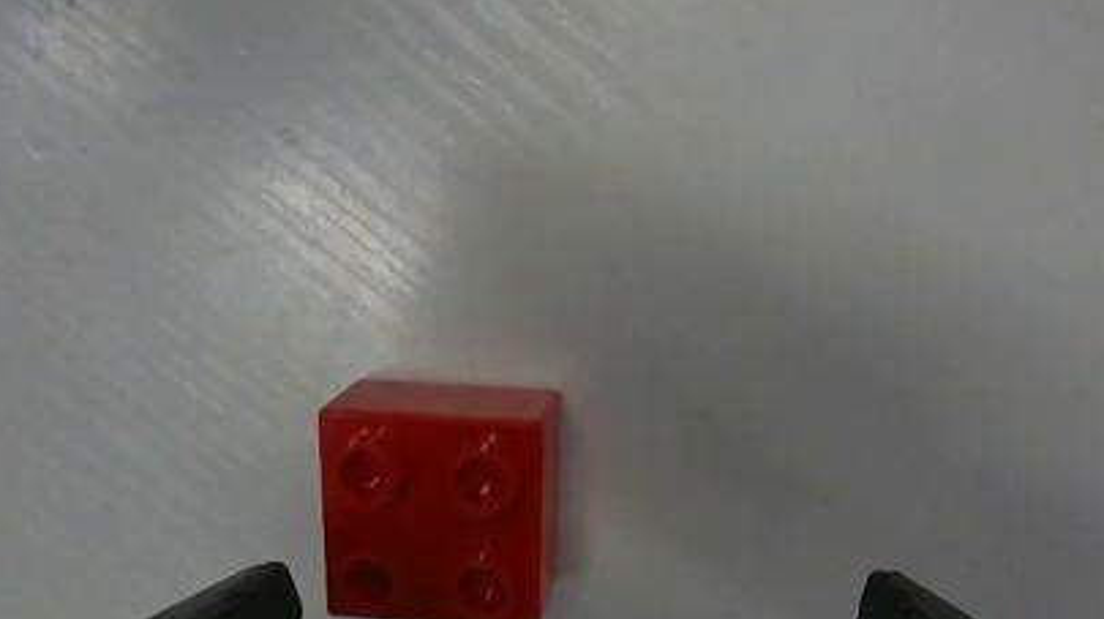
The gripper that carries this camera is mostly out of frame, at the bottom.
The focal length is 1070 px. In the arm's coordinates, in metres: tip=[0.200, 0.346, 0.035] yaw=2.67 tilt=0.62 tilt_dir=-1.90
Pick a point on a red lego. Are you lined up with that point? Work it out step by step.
Red lego: at (440, 470)
Going straight down, the gripper lands at: (590, 550)
Error right in the picture ~ -0.018 m
Error up in the picture ~ 0.016 m
Picture right, in the arm's axes = (cos(yaw), sin(yaw)) = (cos(2.67), sin(2.67)) = (-0.891, 0.454)
Picture up, in the arm's axes = (-sin(yaw), cos(yaw)) = (-0.454, -0.891)
Move = error right * picture right + error up * picture up = -0.018 * (-0.891, 0.454) + 0.016 * (-0.454, -0.891) = (0.009, -0.022) m
Target = tip + move = (0.200, 0.346) + (0.009, -0.022) = (0.209, 0.324) m
Length of the move = sqrt(0.009**2 + (-0.022)**2) = 0.024 m
Lined up (within 0.02 m)? 0.024 >= 0.02, so no
